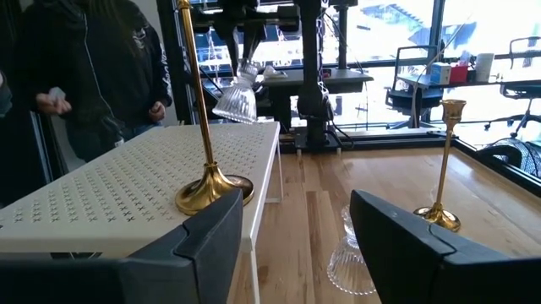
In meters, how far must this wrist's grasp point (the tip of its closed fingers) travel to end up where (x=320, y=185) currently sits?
0.480

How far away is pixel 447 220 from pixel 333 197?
19.0 cm

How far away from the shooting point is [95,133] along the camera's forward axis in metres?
0.794

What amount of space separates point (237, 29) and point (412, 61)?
3492 mm

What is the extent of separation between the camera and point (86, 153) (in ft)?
2.656

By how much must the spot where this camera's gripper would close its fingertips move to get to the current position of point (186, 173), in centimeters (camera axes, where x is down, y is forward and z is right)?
(0.3, 18.5, -10.6)

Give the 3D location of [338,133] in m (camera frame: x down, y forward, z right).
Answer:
(-0.061, 0.819, 0.187)

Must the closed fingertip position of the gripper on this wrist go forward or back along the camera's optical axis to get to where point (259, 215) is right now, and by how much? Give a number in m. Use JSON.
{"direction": "forward", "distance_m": 0.114}

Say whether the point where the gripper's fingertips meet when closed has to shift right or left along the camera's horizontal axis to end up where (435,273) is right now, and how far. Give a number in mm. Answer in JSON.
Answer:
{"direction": "right", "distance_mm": 24}

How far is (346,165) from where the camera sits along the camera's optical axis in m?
0.666

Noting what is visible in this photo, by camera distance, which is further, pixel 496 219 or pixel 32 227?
pixel 496 219

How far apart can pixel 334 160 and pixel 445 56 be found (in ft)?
11.150

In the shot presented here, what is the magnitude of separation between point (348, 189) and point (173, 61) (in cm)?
53.0

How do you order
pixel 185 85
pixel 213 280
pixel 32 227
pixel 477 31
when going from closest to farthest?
pixel 213 280, pixel 32 227, pixel 185 85, pixel 477 31

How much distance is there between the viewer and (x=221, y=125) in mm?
476

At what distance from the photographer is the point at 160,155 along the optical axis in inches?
13.89

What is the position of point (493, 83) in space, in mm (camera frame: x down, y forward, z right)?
(-598, 2311, 1849)

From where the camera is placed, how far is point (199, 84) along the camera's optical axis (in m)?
0.205

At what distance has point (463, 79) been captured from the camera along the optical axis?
2.320m

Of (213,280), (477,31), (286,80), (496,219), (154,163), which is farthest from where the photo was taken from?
(477,31)

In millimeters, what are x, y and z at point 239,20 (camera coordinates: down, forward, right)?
(-200, 413, -54)

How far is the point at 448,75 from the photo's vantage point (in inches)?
92.04

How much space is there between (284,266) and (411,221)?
12.70 inches

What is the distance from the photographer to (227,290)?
8.5cm

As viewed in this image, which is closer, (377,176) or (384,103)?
(377,176)

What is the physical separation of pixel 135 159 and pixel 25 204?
4.70 inches

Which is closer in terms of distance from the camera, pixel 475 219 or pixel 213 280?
pixel 213 280
